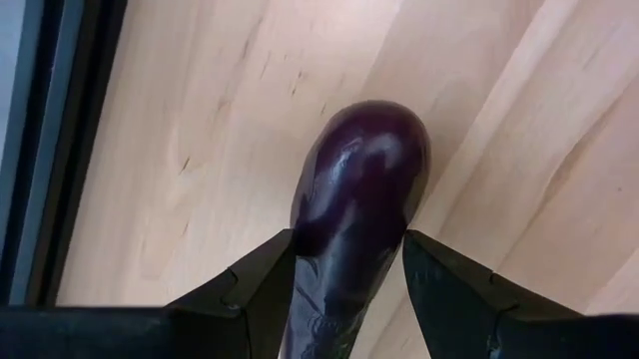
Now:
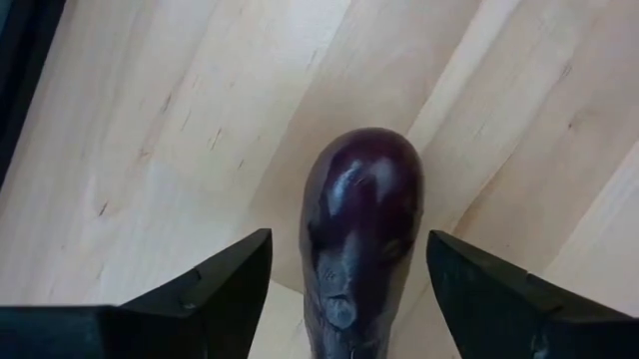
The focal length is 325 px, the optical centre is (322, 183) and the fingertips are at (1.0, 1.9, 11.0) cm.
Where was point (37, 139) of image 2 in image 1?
[122, 92]
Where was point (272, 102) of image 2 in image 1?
[355, 40]
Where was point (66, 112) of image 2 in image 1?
[147, 62]
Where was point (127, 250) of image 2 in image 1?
[210, 204]
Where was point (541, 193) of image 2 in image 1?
out of view
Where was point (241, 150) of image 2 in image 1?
[323, 94]
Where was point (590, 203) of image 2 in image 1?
out of view
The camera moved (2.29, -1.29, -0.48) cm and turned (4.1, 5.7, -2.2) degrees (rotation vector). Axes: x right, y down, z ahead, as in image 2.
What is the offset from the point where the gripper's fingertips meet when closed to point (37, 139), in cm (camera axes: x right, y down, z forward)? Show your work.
Match in image 1: (122, 92)
Lens distortion: small
With the camera's turn undone = (122, 92) rotated by (-4.1, -5.7, 2.2) degrees = (82, 103)
Shift in x = 82 - 37 = 45 px
Pixels from centre = 82 - 322 = -240 px
Depth = (focal length × move right - pixels from centre × move ahead) / shift = (325 × 2.29 - (-240) × (-0.48)) / 45 = (744.25 - 115.2) / 45 = 629.05 / 45 = 14.0 cm
Right of the camera ≈ -12.5 cm
Down from the camera ≈ -1.9 cm
From the fingertips = (right, down, depth) - fingertips = (-12.5, -1.9, 14.0) - (1.0, 1.9, 11.0) = (-13.5, -3.8, 3.0) cm
Is that point where the fingertips would close? no
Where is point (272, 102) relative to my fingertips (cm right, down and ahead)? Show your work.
Match in image 1: (355, 40)
Lens distortion: small
With the camera's turn undone = (355, 40) rotated by (-4.1, -5.7, 2.2) degrees = (327, 68)
Shift in x = 327 - 272 = 55 px
Pixels from centre = 327 - 322 = 5 px
Depth = (focal length × move right - pixels from centre × move ahead) / shift = (325 × 2.29 - 5 × (-0.48)) / 55 = (744.25 - (-2.4)) / 55 = 746.65 / 55 = 13.6 cm
Right of the camera = (x - centre x) × depth / focal length = (272 - 322) × 13.6 / 325 = -2.1 cm
Down from the camera = (y - centre y) × depth / focal length = (102 - 183) × 13.6 / 325 = -3.4 cm
From the fingertips = (right, down, depth) - fingertips = (-2.1, -3.4, 13.6) - (1.0, 1.9, 11.0) = (-3.1, -5.3, 2.6) cm
Is that point where the fingertips would close? no
